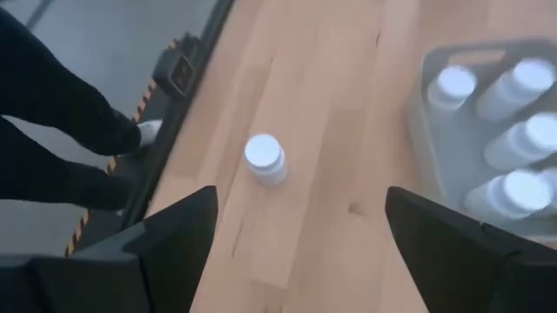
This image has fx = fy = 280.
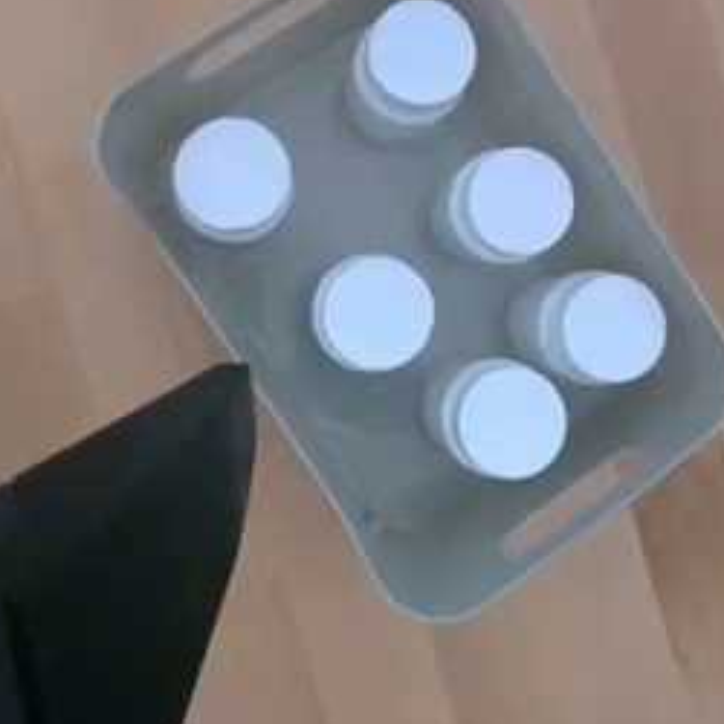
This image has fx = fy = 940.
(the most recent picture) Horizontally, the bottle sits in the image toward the right.
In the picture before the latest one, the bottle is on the right.
